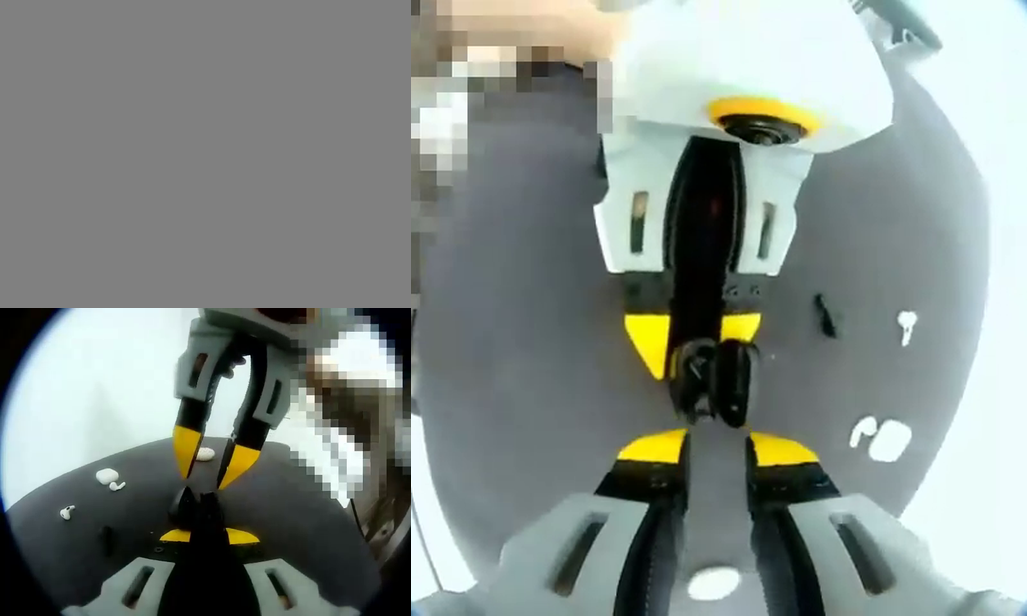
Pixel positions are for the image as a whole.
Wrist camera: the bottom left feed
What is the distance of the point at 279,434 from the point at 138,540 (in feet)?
2.758

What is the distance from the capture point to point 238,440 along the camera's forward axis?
0.090 metres

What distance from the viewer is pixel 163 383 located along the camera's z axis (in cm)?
62.8

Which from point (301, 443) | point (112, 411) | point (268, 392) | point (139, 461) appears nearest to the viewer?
point (268, 392)

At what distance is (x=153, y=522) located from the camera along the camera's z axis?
13.0 cm

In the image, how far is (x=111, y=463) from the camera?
33.4 cm

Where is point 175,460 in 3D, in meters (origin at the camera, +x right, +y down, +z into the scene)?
(-0.090, -0.011, 0.343)

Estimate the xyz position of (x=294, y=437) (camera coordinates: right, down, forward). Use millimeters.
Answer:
(515, -165, 693)

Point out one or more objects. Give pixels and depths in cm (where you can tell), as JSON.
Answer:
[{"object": "white case", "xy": [107, 476], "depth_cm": 20.9}, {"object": "black charging case", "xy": [194, 504]}, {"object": "dark mat", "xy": [308, 526], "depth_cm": 11.0}]

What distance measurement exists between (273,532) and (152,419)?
70.7 cm

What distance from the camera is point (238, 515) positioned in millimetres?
145

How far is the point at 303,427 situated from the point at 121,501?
2.920 ft

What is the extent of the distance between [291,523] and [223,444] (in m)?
0.462

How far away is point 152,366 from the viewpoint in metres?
0.518

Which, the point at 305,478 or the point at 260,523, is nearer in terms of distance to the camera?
the point at 260,523

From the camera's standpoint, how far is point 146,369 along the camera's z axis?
0.499 m

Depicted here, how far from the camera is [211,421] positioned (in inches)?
32.13
